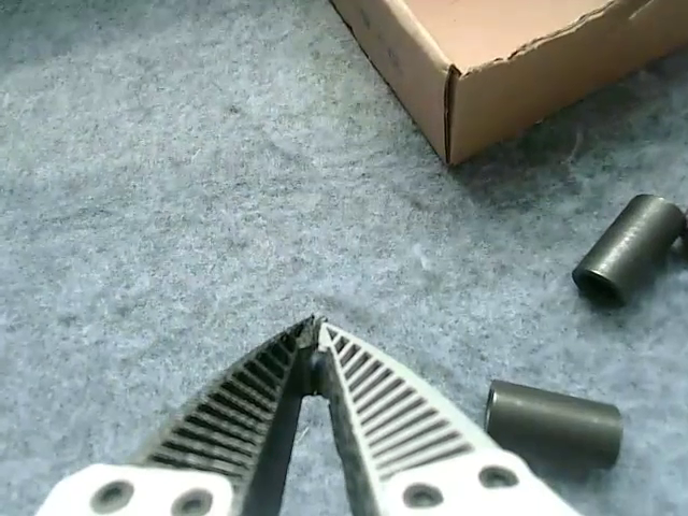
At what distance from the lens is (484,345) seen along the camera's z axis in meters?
0.160

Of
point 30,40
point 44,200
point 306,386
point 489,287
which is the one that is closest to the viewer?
point 306,386

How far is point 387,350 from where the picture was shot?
0.543 feet

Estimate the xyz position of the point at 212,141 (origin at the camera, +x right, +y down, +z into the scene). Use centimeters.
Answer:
(-5.9, -5.2, 21.6)

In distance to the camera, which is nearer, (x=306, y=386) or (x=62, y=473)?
(x=306, y=386)

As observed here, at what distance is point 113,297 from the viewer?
0.195 m

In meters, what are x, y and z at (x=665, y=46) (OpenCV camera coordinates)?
(0.118, -0.078, 0.178)

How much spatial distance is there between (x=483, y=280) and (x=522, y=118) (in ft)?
0.197

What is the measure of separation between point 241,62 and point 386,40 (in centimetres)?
8.6

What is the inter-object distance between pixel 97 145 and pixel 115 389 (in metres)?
0.117

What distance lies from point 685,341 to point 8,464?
23.5 centimetres

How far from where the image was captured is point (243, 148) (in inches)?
8.31

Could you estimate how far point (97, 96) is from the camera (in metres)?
0.242

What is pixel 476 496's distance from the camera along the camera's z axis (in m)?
0.071

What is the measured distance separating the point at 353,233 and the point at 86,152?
13.8 cm

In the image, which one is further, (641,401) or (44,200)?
(44,200)

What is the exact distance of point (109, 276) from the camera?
7.86 inches

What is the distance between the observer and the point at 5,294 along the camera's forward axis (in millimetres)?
207

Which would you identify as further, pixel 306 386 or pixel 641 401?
pixel 641 401

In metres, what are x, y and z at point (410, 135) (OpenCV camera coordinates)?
(0.027, -0.049, 0.197)

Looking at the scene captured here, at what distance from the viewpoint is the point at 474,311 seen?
6.49 inches

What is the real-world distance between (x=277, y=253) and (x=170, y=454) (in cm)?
11.0

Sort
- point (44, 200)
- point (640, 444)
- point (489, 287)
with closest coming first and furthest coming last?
point (640, 444) → point (489, 287) → point (44, 200)
